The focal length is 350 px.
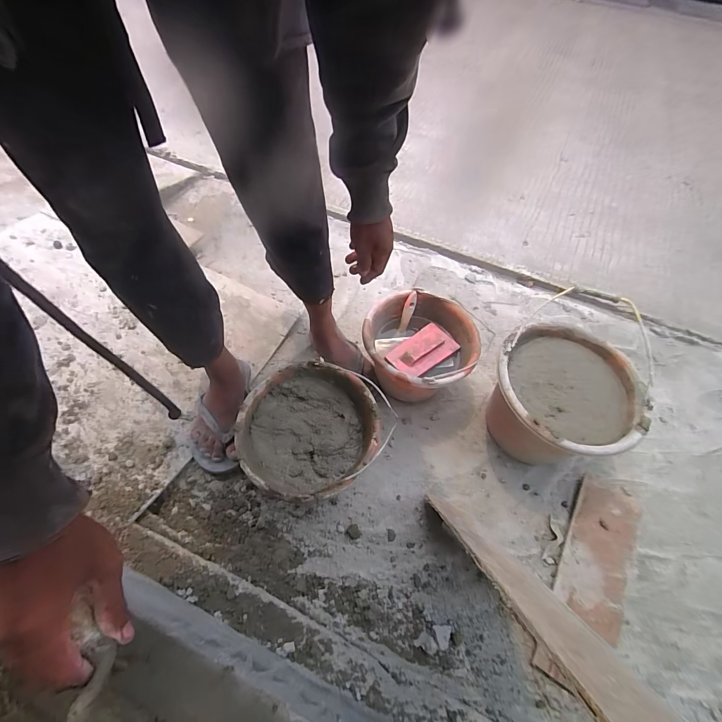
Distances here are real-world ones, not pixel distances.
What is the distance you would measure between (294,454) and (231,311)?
44.0cm

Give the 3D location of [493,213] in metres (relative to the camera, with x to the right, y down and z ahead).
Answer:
(0.457, -0.510, 1.217)

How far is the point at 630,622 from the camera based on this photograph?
0.609m

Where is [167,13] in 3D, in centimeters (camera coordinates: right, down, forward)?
(-22.3, -40.0, 40.6)

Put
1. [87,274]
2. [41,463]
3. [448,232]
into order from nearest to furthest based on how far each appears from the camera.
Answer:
[41,463]
[87,274]
[448,232]

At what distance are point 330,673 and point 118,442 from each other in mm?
528

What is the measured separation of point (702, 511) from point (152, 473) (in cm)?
110.9

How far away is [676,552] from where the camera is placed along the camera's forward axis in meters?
0.680

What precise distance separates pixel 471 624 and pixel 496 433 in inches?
13.54

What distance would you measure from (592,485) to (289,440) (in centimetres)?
61.8

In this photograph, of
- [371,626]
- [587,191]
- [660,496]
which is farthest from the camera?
[587,191]

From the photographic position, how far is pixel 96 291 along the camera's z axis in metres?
0.859

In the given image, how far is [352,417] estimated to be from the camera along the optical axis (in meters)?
0.648

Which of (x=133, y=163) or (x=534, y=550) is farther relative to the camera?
(x=534, y=550)

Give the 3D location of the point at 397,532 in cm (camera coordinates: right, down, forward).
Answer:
(6.9, 32.0, 65.6)

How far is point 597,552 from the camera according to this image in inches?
25.75

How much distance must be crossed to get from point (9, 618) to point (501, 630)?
0.647 m

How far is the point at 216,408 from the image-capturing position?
0.698 metres

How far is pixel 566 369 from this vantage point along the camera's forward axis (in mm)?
690

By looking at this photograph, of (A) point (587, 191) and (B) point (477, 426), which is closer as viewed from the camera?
(B) point (477, 426)

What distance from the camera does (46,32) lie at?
342 mm

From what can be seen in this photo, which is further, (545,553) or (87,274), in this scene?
(87,274)

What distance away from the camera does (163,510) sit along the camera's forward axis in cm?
62.4
